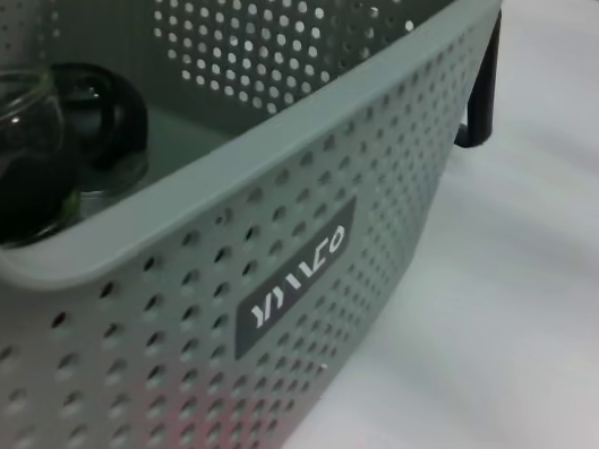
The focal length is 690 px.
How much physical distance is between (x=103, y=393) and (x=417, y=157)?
0.152 metres

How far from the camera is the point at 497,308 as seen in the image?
0.339 metres

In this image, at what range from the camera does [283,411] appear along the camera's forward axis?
231 millimetres

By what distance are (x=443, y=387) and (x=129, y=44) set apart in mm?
265

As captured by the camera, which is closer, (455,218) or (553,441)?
(553,441)

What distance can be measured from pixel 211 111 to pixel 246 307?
0.860 feet

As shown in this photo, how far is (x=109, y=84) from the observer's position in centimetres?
36.2

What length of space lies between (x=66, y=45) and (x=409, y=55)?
0.280m

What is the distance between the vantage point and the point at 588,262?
14.96 inches

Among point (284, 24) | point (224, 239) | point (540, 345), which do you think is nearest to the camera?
point (224, 239)

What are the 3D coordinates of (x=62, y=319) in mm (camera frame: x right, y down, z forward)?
(-40, 16, 115)

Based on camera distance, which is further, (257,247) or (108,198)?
(108,198)

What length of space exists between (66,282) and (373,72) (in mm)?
97

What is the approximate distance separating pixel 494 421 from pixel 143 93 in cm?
27.9

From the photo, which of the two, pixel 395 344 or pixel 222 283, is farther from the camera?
pixel 395 344

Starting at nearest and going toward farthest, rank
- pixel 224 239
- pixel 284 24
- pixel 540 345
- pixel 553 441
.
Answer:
pixel 224 239 → pixel 553 441 → pixel 540 345 → pixel 284 24

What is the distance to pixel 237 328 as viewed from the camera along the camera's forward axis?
0.559ft

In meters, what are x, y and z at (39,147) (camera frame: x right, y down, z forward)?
(-0.099, -0.029, 0.261)

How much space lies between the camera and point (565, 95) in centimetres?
55.0

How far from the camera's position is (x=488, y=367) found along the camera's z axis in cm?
30.7

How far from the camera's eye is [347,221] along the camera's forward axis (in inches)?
8.05

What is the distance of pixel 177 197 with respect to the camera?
0.117 meters

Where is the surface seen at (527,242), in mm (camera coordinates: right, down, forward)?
(125, 10, 387)
